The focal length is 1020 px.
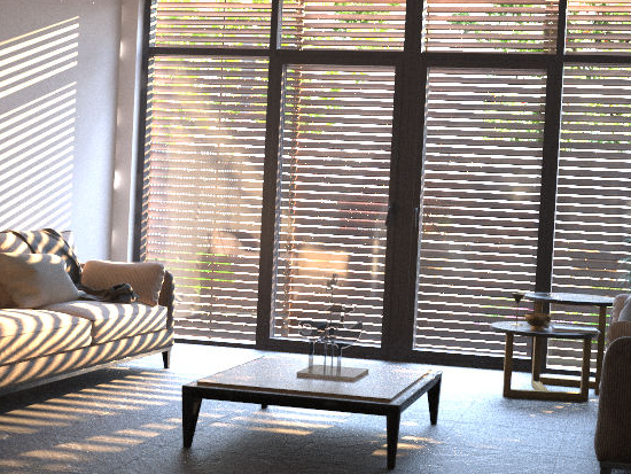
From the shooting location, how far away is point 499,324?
6780mm

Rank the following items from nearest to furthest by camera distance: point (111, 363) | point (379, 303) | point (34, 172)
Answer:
point (111, 363), point (34, 172), point (379, 303)

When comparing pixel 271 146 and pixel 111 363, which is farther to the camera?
pixel 271 146

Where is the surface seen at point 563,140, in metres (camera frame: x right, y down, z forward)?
(1.89, -0.74, 7.61)

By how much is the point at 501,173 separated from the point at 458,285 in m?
0.93

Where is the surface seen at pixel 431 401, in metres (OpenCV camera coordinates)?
(0.64, 0.90, 5.55)

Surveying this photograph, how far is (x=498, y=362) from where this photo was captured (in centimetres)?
770

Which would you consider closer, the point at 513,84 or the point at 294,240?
the point at 513,84

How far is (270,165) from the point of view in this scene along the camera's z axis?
8238 millimetres

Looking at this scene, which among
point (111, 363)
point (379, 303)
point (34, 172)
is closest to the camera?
point (111, 363)

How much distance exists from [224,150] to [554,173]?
8.86 ft

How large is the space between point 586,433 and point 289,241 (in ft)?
11.3

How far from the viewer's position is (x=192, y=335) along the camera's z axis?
8.53 metres

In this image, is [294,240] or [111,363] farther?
[294,240]

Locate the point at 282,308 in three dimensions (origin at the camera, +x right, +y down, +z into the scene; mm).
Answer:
(-261, 577, 8296)

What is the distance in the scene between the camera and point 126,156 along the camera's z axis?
8494mm

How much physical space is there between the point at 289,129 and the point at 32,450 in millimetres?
4146

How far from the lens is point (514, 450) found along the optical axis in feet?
16.4

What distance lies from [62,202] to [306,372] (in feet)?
11.1

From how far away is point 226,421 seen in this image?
5.45m

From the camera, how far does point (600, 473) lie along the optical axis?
4.18 m

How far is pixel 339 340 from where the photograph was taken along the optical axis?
5.19m

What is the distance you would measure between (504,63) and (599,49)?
0.72 m
